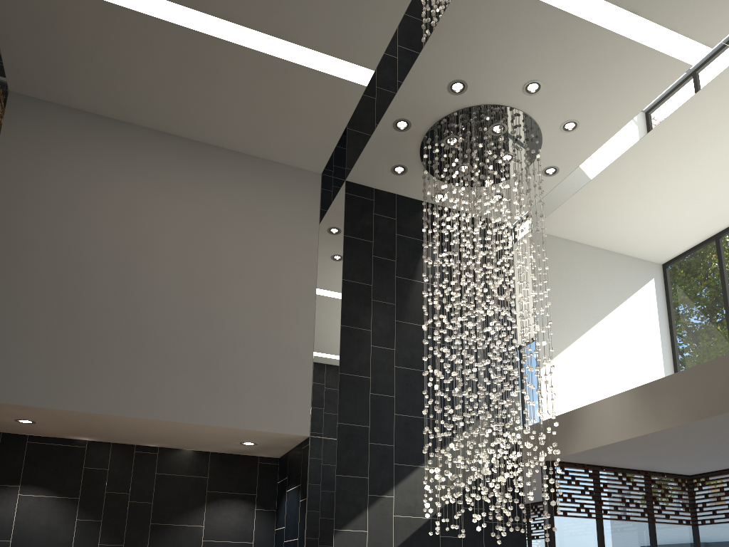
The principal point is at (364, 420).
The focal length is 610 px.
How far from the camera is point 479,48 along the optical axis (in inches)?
214

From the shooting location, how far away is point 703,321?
27.1ft

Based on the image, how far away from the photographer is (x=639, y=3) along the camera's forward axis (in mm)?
4973

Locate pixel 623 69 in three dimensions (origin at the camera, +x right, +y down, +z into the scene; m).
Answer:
(2.37, -3.21, 5.61)

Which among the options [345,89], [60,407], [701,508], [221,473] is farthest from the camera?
[701,508]

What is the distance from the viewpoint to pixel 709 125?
247 inches

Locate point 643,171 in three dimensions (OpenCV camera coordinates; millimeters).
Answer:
(3178, -2839, 6982)

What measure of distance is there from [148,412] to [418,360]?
3003 mm

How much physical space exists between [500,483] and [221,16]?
533 centimetres

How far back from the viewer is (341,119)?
630 centimetres

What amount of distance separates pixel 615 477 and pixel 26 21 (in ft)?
25.4

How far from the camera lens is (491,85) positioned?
582 cm

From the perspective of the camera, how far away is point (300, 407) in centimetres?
639

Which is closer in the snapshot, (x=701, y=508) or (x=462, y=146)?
(x=462, y=146)

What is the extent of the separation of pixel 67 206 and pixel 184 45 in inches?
73.3

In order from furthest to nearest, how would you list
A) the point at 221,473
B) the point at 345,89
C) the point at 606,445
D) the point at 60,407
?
the point at 221,473, the point at 606,445, the point at 345,89, the point at 60,407

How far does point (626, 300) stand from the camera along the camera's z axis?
854 cm

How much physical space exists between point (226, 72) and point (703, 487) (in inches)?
290

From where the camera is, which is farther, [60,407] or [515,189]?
[515,189]

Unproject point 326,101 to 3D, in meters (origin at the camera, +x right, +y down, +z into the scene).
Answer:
(-0.38, -3.16, 6.07)

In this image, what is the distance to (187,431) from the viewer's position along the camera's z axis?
6245 mm

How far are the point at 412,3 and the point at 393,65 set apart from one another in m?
0.64

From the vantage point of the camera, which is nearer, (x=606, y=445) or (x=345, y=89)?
(x=345, y=89)
